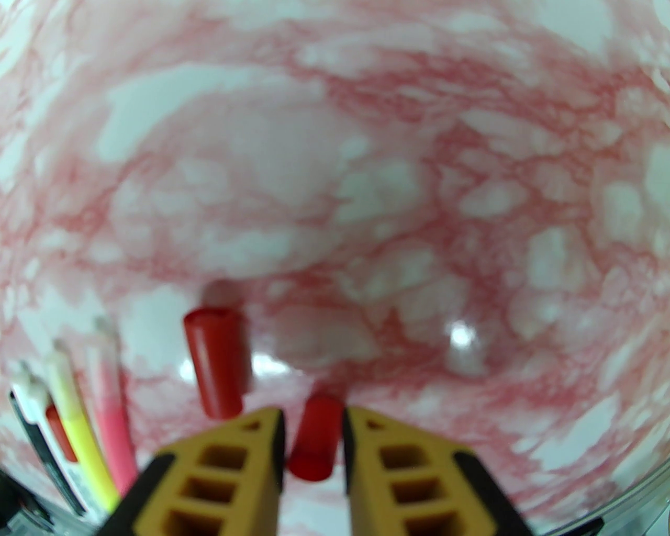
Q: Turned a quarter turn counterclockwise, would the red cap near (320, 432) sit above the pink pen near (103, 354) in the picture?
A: Yes
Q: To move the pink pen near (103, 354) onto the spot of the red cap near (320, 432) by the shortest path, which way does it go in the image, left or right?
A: Right
